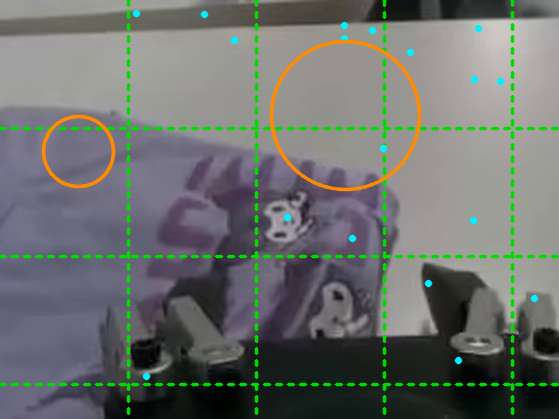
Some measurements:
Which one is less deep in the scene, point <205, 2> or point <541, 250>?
point <541, 250>
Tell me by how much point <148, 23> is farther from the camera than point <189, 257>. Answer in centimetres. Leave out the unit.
34.3
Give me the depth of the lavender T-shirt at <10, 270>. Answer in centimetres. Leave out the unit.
29.1
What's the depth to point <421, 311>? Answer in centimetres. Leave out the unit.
25.7
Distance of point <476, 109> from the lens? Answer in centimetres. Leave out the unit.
35.2
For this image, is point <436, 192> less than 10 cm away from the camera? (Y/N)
N
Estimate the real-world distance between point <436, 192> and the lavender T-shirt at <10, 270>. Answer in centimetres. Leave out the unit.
20.1
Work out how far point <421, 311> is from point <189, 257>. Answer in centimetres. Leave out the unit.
10.7
